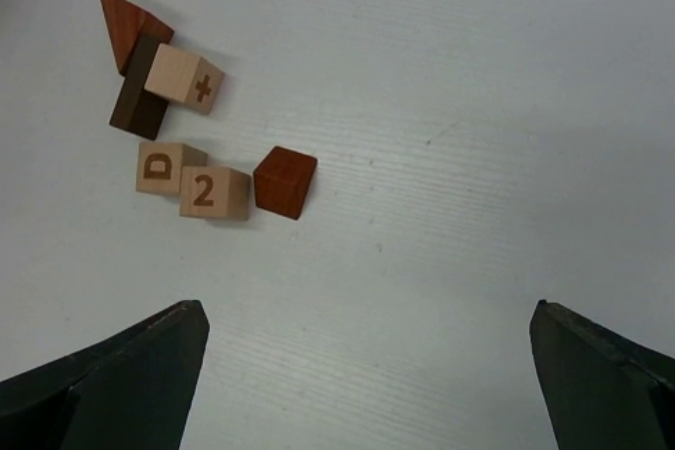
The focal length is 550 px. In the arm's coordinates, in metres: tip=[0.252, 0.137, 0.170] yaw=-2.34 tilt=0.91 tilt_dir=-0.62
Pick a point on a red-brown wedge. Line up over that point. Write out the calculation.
Red-brown wedge: at (121, 17)
Spot straight below the gripper: (426, 285)
Offset right in the image ≈ -0.179 m
Offset up in the image ≈ 0.163 m
Image right, in the arm's axes = (cos(yaw), sin(yaw)) = (cos(-2.34), sin(-2.34)) = (-0.696, -0.718)
Image up, in the arm's axes = (-sin(yaw), cos(yaw)) = (0.718, -0.696)
Move = offset right × image right + offset up × image up = -0.179 × (-0.696, -0.718) + 0.163 × (0.718, -0.696) = (0.242, 0.015) m
New position = tip + move = (0.252, 0.137) + (0.242, 0.015) = (0.494, 0.152) m
Distance to move = √(0.242² + 0.015²) = 0.242 m
Already lined up (within 0.02 m)? 0.242 ≥ 0.02, so no
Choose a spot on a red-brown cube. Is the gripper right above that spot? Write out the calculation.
Red-brown cube: at (285, 181)
Spot straight below the gripper: (426, 285)
Offset right in the image ≈ -0.078 m
Offset up in the image ≈ 0.061 m
Image right, in the arm's axes = (cos(yaw), sin(yaw)) = (cos(-2.34), sin(-2.34)) = (-0.696, -0.718)
Image up, in the arm's axes = (-sin(yaw), cos(yaw)) = (0.718, -0.696)
Move = offset right × image right + offset up × image up = -0.078 × (-0.696, -0.718) + 0.061 × (0.718, -0.696) = (0.098, 0.014) m
New position = tip + move = (0.252, 0.137) + (0.098, 0.014) = (0.350, 0.151) m
Distance to move = √(0.098² + 0.014²) = 0.099 m
Lined up (within 0.02 m)? 0.099 ≥ 0.02, so no
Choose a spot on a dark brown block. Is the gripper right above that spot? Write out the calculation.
Dark brown block: at (136, 100)
Spot straight below the gripper: (426, 285)
Offset right in the image ≈ -0.169 m
Offset up in the image ≈ 0.112 m
Image right, in the arm's axes = (cos(yaw), sin(yaw)) = (cos(-2.34), sin(-2.34)) = (-0.696, -0.718)
Image up, in the arm's axes = (-sin(yaw), cos(yaw)) = (0.718, -0.696)
Move = offset right × image right + offset up × image up = -0.169 × (-0.696, -0.718) + 0.112 × (0.718, -0.696) = (0.198, 0.043) m
New position = tip + move = (0.252, 0.137) + (0.198, 0.043) = (0.450, 0.180) m
Distance to move = √(0.198² + 0.043²) = 0.203 m
Lined up (within 0.02 m)? 0.203 ≥ 0.02, so no
